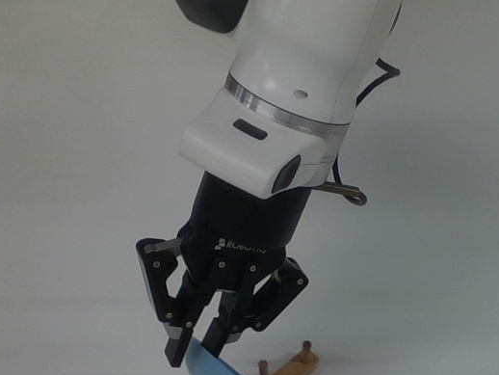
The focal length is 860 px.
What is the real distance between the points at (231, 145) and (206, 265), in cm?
12.8
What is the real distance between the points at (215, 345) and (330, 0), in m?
0.282
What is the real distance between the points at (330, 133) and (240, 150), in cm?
7.4
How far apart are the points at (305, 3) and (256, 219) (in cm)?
14.4
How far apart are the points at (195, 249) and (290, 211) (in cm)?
7.4
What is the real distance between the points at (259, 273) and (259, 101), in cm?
13.7
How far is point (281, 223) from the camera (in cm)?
58.8
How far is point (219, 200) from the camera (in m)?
0.578
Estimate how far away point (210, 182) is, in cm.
58.4
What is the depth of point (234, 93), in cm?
54.6
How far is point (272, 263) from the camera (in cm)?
63.7
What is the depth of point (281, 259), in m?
0.639
